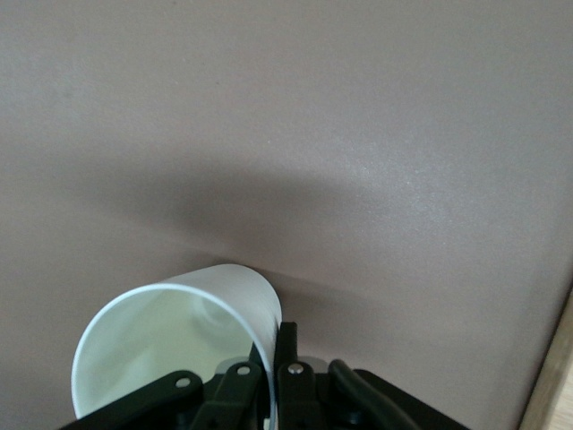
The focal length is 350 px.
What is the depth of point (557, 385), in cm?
17.5
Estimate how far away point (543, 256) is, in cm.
18.4
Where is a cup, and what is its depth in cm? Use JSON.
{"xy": [192, 322], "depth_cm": 19.4}
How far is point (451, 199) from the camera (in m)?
0.185
